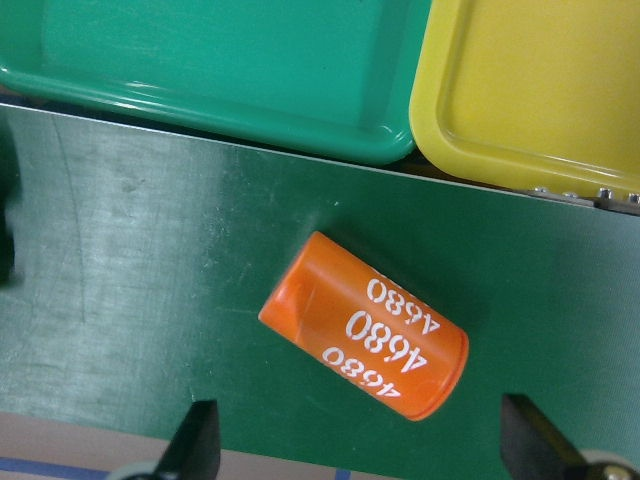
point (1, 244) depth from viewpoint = 21.9 centimeters
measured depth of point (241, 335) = 22.3 centimeters
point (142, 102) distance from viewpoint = 25.5 centimeters
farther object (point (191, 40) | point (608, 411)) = point (191, 40)
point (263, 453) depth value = 23.0 centimeters
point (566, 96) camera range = 27.6 centimeters
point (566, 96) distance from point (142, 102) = 24.5 centimeters
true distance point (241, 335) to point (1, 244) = 12.1 centimeters
